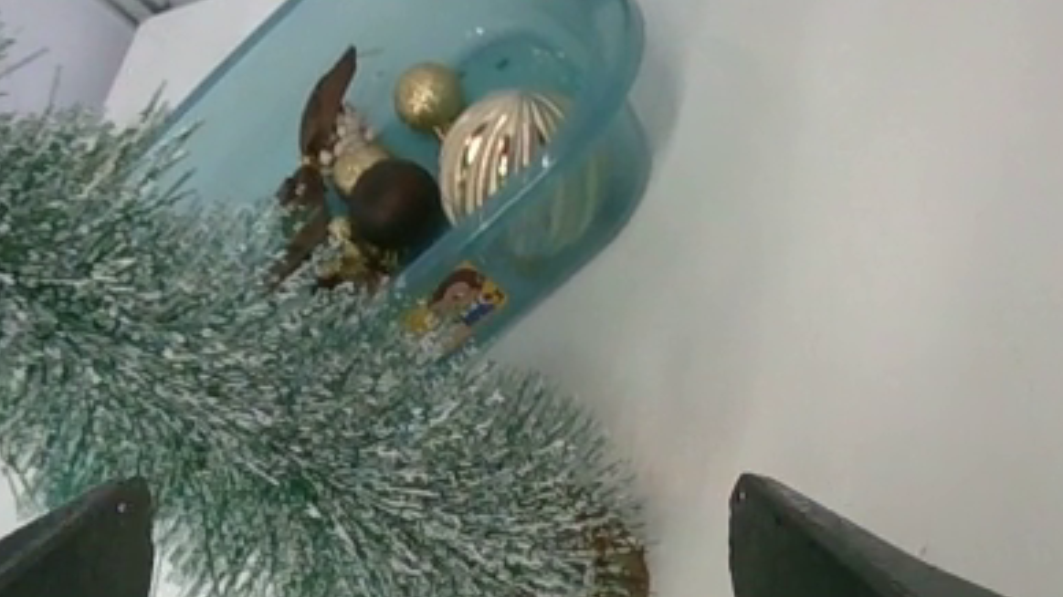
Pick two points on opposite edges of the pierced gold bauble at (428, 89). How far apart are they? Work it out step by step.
Actual size ≈ 3.6 cm
Edge pixels: (428, 64), (428, 132)
Size in the image = 132 − 64 = 68 px
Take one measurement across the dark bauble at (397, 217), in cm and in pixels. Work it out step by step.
Actual size ≈ 4.6 cm
Edge pixels: (397, 160), (397, 250)
Size in the image = 250 − 160 = 90 px
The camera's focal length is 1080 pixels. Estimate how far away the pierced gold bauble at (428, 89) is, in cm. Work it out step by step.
Distance from the camera = focal length × actual size / size in the image = 1080 × 3.6 / 68 = 57.2 cm
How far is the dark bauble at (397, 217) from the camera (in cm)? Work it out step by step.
Distance from the camera = focal length × actual size / size in the image = 1080 × 4.6 / 90 = 55.2 cm
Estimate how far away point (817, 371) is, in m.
0.40
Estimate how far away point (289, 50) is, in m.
0.60
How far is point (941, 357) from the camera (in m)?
0.38
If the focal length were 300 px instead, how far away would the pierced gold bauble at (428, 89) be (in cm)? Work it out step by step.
Distance from the camera = focal length × actual size / size in the image = 300 × 3.6 / 68 = 15.9 cm
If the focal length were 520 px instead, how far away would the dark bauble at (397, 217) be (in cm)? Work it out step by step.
Distance from the camera = focal length × actual size / size in the image = 520 × 4.6 / 90 = 26.6 cm
